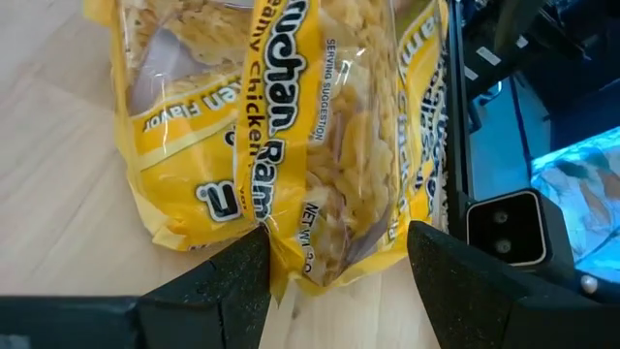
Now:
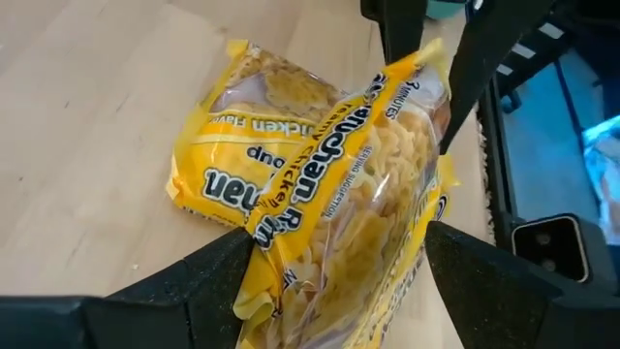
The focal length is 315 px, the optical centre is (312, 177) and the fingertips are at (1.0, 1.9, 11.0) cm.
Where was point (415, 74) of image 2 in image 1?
out of view
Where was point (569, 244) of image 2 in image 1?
[527, 222]
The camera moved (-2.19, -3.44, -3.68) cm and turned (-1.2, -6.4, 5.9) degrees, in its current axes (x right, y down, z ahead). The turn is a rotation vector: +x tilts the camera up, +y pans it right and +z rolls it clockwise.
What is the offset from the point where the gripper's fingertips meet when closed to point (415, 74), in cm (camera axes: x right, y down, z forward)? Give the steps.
Match in image 1: out of view, so can't triangulate
Depth ≈ 12.3 cm
Right of the camera = (x − centre x) × depth ÷ focal length = (415 − 312) × 12.3 ÷ 315 = 4.0 cm
Down from the camera = (y − centre y) × depth ÷ focal length = (74 − 177) × 12.3 ÷ 315 = -4.0 cm
Offset = (right, down, depth) − fingertips = (4.0, -4.0, 12.3) − (1.0, 1.9, 11.0) = (3.0, -5.9, 1.3) cm
Between the fingers? no
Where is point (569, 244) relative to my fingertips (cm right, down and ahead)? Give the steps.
Match in image 1: (527, 222)
Lens distortion: small
With the camera's turn undone = (527, 222) rotated by (1.2, 6.4, -5.9) degrees = (586, 193)
Shift in y = 193 − 244 = -51 px
Pixels from centre = 193 − 177 = 16 px
Depth = (focal length × move down − pixels from centre × move ahead) ÷ shift = (315 × (-3.44) − 16 × (-3.68)) ÷ (-51) = (-1083.6 − (-58.88)) ÷ (-51) = -1024.72 ÷ (-51) = 20.1 cm
Right of the camera ≈ 16.6 cm
Down from the camera ≈ 4.3 cm
Offset = (right, down, depth) − fingertips = (16.6, 4.3, 20.1) − (1.0, 1.9, 11.0) = (15.6, 2.4, 9.1) cm
Between the fingers? no
